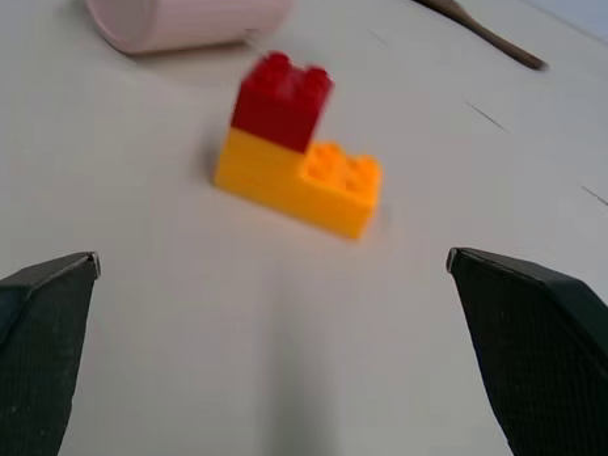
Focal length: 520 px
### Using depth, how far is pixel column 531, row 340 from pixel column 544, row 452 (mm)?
About 15 mm, straight-line.

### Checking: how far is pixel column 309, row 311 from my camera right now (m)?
Around 0.189 m.

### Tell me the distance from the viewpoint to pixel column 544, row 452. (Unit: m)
I'd say 0.074 m.

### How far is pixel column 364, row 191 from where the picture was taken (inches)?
Depth: 8.9 in.

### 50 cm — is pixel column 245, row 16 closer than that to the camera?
yes

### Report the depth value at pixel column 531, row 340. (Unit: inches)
Its depth is about 3.1 in.

